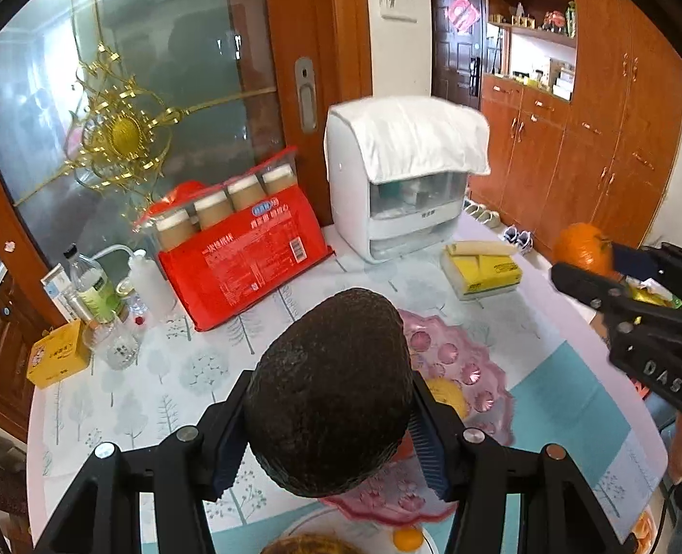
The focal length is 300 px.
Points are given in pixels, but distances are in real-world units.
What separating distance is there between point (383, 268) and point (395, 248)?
5.1cm

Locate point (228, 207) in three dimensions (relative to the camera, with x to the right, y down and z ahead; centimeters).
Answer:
(-17.9, -11.5, 44.6)

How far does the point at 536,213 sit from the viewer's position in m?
1.698

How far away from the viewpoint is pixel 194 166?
0.508 meters

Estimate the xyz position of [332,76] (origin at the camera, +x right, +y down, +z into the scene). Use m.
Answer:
(-0.012, -0.392, 0.483)

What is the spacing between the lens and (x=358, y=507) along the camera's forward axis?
226 mm

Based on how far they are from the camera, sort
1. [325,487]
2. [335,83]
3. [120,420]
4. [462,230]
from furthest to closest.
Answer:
1. [462,230]
2. [335,83]
3. [120,420]
4. [325,487]

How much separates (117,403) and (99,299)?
205 millimetres

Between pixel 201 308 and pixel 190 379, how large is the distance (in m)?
0.117

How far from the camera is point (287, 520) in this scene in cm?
26.0

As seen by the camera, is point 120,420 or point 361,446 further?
point 120,420

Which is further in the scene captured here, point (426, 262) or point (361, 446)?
point (426, 262)

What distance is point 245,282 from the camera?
0.472 metres

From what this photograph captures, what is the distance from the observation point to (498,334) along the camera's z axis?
0.447 meters

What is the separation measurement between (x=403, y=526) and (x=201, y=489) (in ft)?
0.850

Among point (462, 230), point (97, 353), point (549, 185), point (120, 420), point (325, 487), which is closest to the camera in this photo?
point (325, 487)

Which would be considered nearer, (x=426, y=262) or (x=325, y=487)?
(x=325, y=487)

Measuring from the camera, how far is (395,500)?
24.5 cm

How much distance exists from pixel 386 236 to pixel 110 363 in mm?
553

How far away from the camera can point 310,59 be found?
45.1 centimetres

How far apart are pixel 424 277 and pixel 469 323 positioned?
12.7 cm

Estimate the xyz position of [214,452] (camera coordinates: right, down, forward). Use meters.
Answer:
(-0.034, 0.047, 0.065)

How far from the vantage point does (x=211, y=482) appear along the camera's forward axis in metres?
0.056
